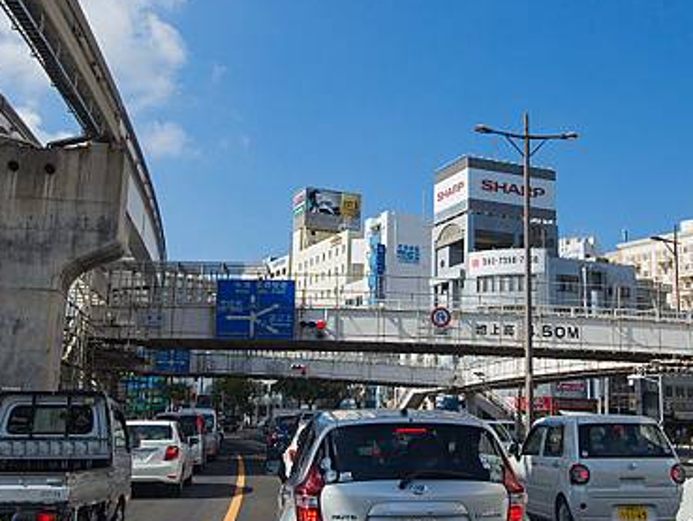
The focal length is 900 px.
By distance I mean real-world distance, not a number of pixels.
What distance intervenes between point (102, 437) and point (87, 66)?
12.9 m

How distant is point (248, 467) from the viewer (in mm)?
28867

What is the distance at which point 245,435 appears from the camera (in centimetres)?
7866

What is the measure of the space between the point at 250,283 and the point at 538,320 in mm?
11463

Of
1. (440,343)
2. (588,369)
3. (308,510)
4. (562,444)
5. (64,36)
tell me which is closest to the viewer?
(308,510)

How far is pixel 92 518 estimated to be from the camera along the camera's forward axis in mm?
9993

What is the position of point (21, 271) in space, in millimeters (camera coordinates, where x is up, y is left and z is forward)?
(-270, 8125, 23128)

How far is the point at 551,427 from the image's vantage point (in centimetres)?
1283

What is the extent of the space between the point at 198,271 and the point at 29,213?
1286cm

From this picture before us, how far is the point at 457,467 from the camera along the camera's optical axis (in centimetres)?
606

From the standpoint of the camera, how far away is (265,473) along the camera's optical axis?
2609 cm

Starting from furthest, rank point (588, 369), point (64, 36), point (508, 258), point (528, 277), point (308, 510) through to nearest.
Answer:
point (508, 258), point (588, 369), point (528, 277), point (64, 36), point (308, 510)

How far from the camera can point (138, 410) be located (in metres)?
71.0

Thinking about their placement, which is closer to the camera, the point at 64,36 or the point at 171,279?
the point at 64,36

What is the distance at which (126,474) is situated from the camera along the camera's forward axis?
12254 millimetres

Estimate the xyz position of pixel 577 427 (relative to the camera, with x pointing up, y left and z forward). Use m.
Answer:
(-2.23, -3.08, 11.91)

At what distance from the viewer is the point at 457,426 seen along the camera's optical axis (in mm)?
6352

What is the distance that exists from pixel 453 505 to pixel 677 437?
7662cm

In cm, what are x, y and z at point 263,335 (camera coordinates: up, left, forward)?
(-286, 313, 3471)

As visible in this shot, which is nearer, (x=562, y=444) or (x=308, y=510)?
(x=308, y=510)

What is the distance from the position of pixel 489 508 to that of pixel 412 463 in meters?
0.58

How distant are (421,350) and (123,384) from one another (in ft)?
110

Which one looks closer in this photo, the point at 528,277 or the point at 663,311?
the point at 528,277
